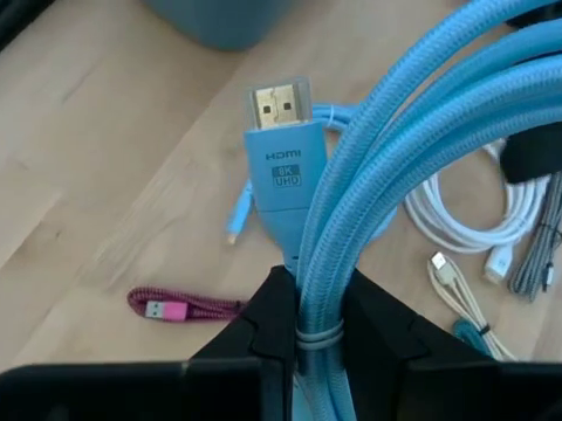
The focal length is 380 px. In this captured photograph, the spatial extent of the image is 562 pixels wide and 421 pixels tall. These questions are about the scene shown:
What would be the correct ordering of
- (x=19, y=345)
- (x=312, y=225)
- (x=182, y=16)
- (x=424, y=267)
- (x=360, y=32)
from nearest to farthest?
(x=312, y=225) < (x=19, y=345) < (x=182, y=16) < (x=424, y=267) < (x=360, y=32)

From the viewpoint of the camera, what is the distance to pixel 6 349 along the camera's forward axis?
26.4cm

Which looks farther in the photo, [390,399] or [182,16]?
[182,16]

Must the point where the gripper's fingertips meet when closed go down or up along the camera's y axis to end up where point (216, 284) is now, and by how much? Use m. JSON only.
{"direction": "down", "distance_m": 0.040}

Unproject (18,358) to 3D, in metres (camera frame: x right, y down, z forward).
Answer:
(-0.187, 0.105, 0.264)

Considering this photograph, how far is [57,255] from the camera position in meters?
0.28

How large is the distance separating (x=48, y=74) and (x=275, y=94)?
0.31 m

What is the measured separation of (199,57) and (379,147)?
0.31 metres

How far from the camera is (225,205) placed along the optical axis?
0.32 metres

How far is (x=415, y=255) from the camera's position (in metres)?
0.35

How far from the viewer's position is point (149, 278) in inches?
11.58

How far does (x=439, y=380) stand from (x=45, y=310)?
0.991 feet

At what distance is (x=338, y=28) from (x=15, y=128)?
0.30m

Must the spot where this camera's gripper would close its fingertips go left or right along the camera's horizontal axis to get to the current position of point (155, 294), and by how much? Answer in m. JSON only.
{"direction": "left", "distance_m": 0.104}

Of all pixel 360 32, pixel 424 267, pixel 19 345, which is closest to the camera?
pixel 19 345

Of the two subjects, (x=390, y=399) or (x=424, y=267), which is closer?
(x=390, y=399)

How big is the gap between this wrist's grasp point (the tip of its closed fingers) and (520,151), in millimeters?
81

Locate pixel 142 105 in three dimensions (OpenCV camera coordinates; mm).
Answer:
(-118, -89, 322)

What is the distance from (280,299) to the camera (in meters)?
0.08

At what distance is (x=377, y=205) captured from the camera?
0.08 m

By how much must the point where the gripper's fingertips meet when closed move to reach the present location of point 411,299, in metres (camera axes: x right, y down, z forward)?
(0.107, 0.060, 0.227)

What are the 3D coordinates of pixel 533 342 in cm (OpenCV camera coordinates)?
(23.7, 12.4, 35.3)

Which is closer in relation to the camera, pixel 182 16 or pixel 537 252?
pixel 182 16

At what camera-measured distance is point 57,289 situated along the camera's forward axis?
0.28 m

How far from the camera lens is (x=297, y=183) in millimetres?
91

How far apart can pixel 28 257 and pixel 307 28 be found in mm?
318

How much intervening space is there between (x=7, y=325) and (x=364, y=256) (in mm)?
282
